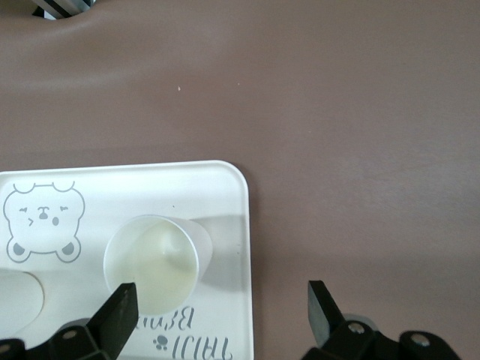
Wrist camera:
Straight-line distance, gripper fingertips to the tray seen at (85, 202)? approximately 226 millimetres
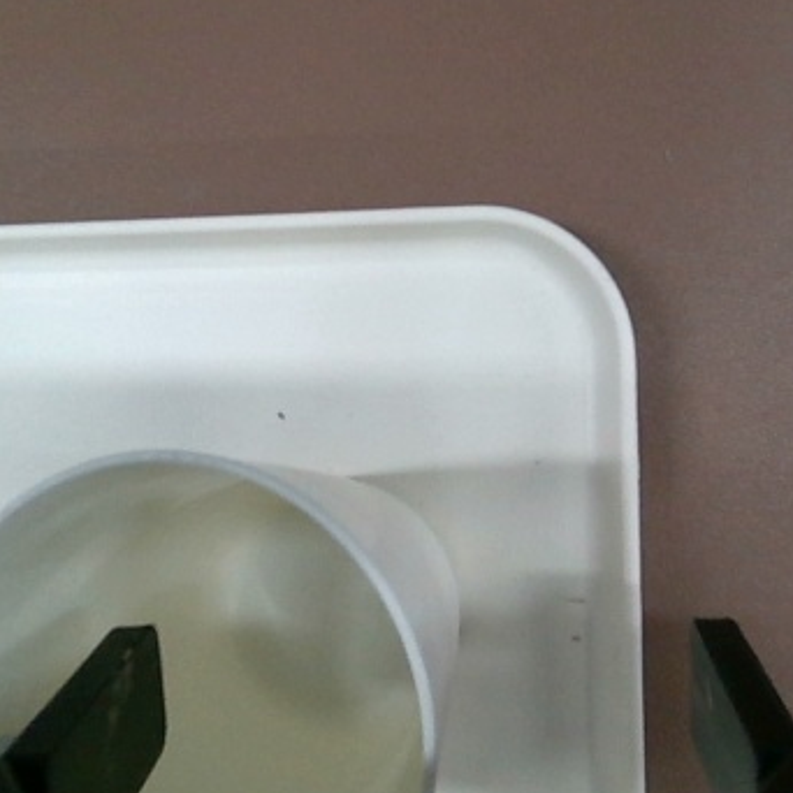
Straight-line distance, gripper fingertips to the tray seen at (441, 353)? approximately 64 millimetres
